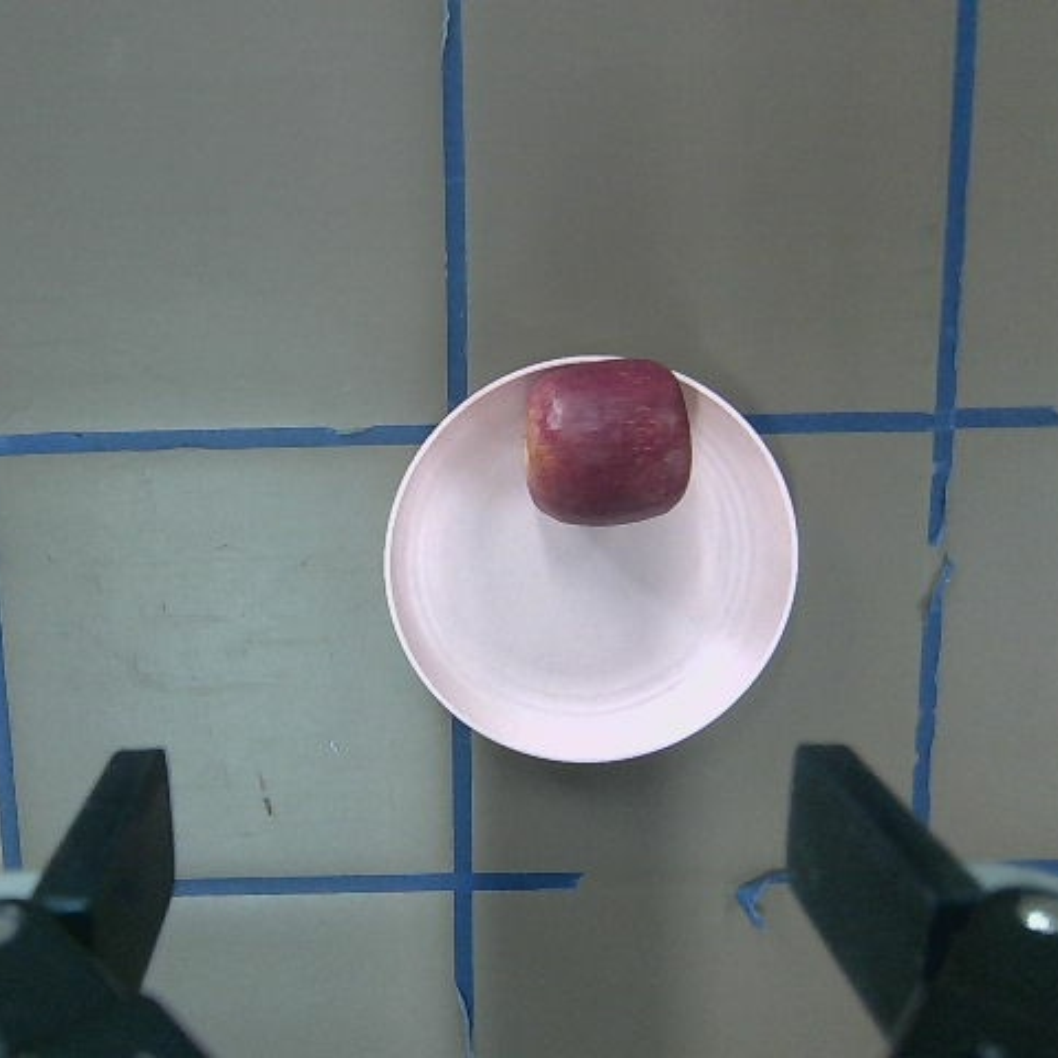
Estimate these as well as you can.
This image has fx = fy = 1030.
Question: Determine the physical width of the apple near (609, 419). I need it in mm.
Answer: 69

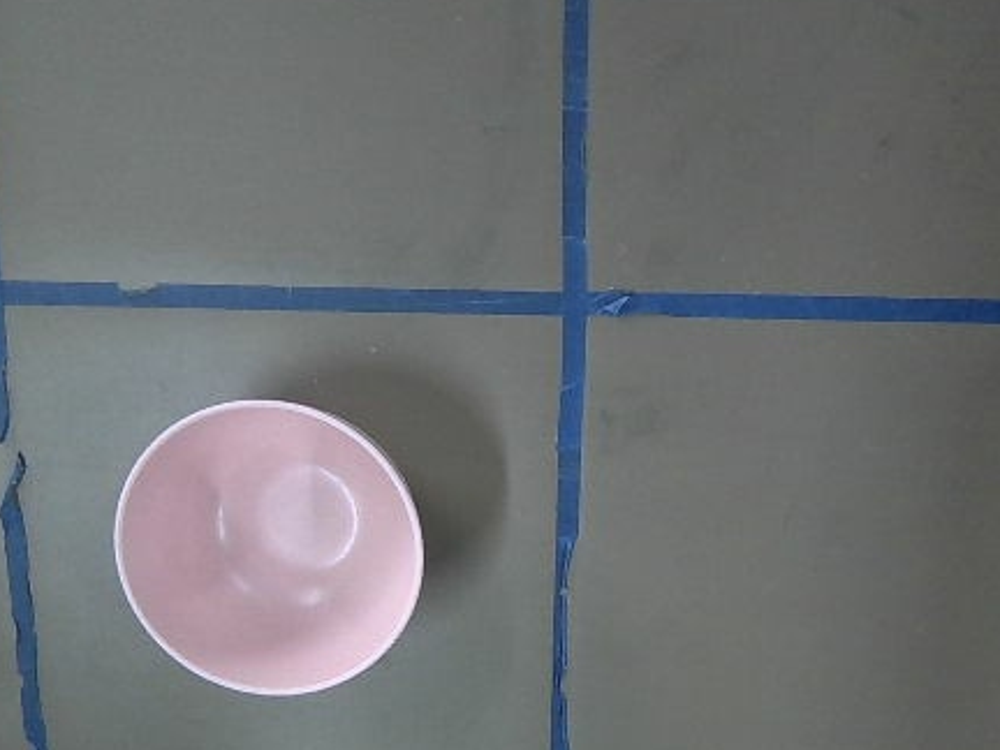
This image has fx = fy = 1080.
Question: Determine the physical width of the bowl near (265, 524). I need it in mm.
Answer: 117

